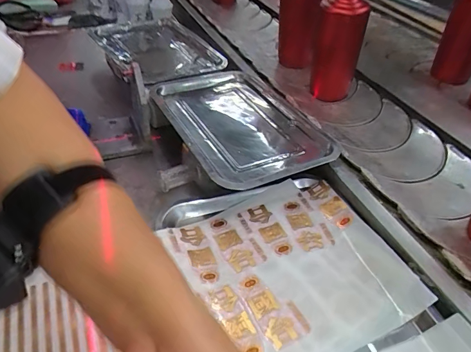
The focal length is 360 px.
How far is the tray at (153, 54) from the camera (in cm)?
78.2
